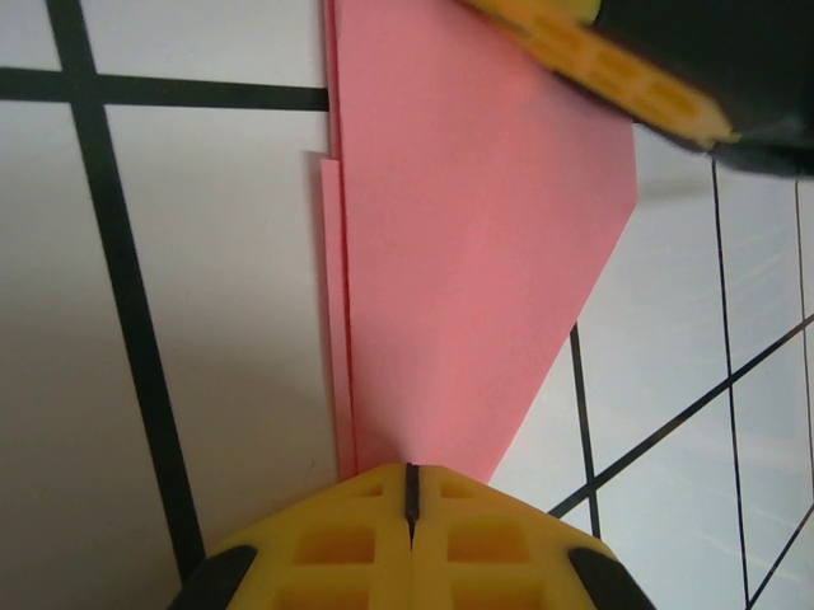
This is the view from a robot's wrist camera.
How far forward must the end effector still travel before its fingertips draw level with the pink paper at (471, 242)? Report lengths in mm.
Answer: 35
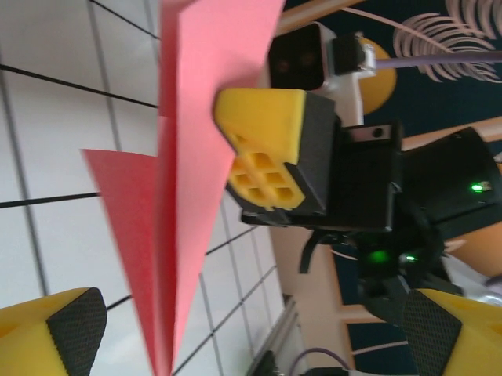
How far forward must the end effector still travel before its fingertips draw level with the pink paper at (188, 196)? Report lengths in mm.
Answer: 32
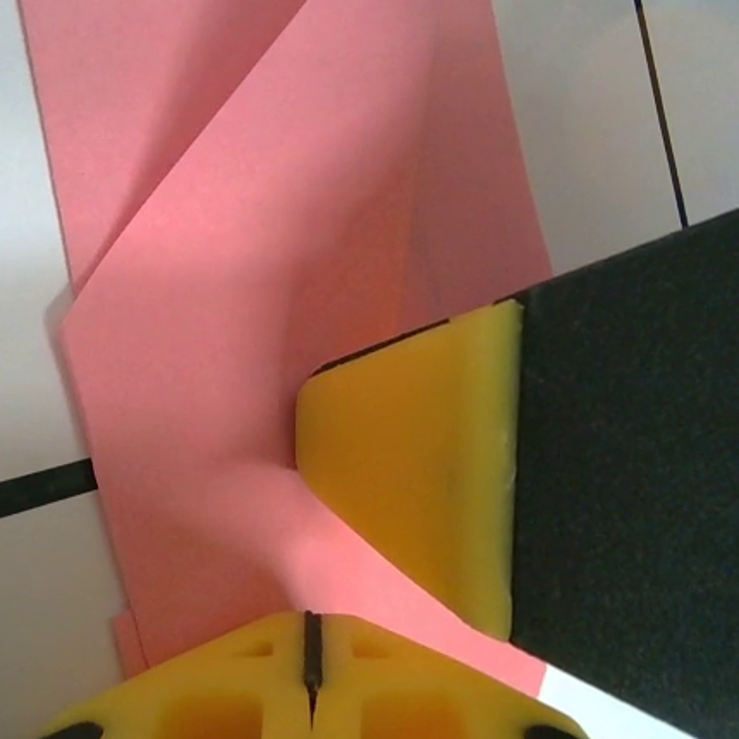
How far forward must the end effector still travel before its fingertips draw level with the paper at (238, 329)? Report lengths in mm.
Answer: 23
